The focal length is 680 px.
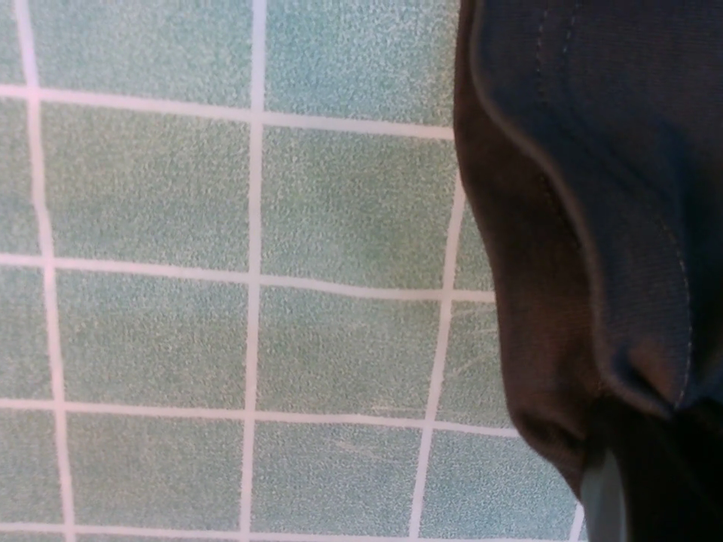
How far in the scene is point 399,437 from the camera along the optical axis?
0.18 m

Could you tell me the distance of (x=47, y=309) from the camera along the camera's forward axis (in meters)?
0.17

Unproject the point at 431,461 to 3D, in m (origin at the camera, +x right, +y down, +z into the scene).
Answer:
(0.019, 0.052, 0.185)

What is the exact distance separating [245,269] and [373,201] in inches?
1.36

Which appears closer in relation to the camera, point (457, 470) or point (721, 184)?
point (721, 184)

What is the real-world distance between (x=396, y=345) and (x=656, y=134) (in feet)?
0.25

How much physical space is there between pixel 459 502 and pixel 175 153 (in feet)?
0.40

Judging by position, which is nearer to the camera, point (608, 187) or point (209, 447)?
point (608, 187)

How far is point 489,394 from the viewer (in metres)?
0.18

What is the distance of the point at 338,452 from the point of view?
18.4 cm

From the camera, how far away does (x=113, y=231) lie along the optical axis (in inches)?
6.26

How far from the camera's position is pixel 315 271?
0.16m

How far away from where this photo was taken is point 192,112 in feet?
0.49

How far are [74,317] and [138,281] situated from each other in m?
0.02

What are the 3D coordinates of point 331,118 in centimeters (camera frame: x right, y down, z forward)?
(-0.7, -3.4, 15.1)

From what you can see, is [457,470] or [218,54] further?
[457,470]

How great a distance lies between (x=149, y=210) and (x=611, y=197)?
0.331ft

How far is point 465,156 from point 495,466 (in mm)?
90

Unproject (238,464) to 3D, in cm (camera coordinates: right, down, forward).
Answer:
(-3.3, 5.2, 18.4)

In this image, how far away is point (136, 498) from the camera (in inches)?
7.37

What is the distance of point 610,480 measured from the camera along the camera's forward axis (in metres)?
0.10
